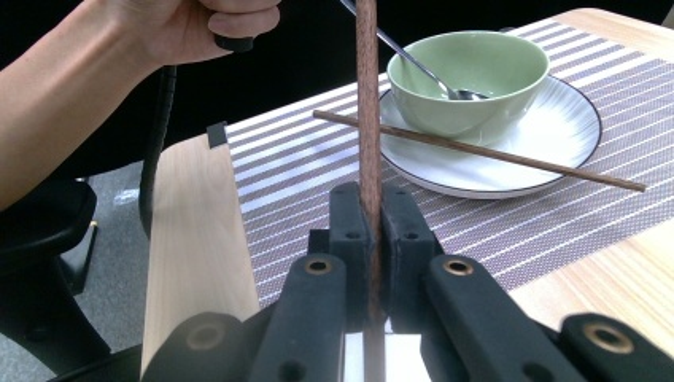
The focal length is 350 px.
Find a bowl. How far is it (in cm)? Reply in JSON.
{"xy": [490, 62], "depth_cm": 30.7}
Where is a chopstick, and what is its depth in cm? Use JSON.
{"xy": [326, 115], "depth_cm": 31.8}
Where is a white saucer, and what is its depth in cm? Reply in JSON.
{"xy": [555, 134], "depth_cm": 28.8}
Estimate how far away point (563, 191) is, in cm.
25.9
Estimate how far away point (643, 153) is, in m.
0.271
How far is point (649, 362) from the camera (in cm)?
4.8
